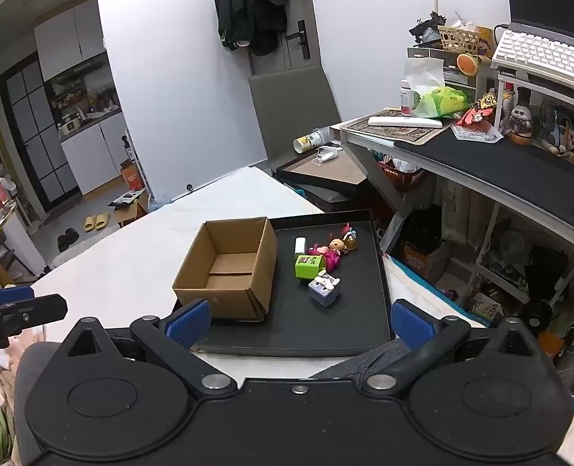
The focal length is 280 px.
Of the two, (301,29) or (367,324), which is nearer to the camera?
(367,324)

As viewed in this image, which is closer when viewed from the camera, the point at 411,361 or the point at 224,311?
the point at 411,361

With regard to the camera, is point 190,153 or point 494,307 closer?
point 494,307

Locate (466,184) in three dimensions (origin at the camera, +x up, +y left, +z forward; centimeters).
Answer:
(7.8, -28.2, 37.4)

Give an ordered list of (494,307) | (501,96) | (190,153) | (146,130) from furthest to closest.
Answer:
(190,153), (146,130), (494,307), (501,96)

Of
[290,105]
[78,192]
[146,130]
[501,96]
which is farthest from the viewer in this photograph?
[78,192]

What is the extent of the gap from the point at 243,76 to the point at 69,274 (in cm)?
154.6

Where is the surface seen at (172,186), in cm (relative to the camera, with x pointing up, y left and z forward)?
(31.0, 77.0, 177.0)

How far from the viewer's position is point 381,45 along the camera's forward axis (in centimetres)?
79.7

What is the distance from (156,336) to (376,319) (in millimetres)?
429

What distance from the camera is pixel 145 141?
153.8 cm

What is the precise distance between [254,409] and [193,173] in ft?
6.28

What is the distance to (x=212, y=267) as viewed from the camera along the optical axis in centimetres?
60.4

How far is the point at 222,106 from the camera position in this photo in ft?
5.50

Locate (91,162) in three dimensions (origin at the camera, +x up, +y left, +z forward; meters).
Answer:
(0.697, 1.963, 2.249)

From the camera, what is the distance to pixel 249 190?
88.2cm

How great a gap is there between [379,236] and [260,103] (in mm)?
677

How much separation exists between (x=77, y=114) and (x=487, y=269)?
327.8 centimetres

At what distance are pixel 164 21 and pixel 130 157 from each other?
1015 mm

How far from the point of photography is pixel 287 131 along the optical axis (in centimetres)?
108.4

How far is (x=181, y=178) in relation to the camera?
177.4 centimetres

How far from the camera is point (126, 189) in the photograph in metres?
2.27

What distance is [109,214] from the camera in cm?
195.4
